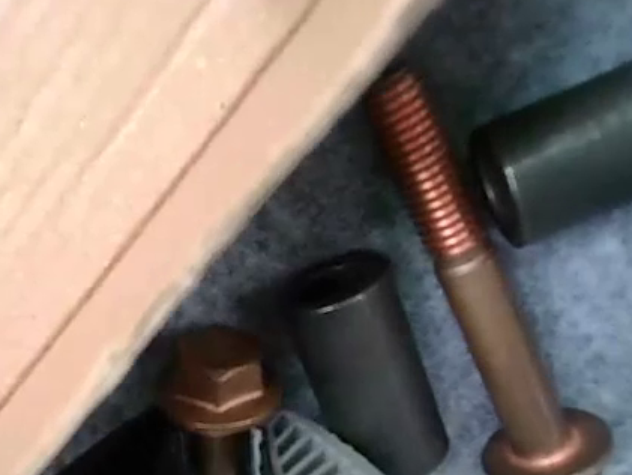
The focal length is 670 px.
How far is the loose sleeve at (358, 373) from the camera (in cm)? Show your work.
Real span ~ 1.7 cm
Endpoints: (312, 389), (419, 353)
Span in the image = sqrt((419 - 312)**2 + (389 - 353)**2) = 113 px
Distance = focal length * real span / span in the image = 670 * 1.7 / 113 = 10.1 cm
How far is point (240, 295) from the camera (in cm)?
11.4
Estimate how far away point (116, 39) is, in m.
0.095
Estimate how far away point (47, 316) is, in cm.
11.2
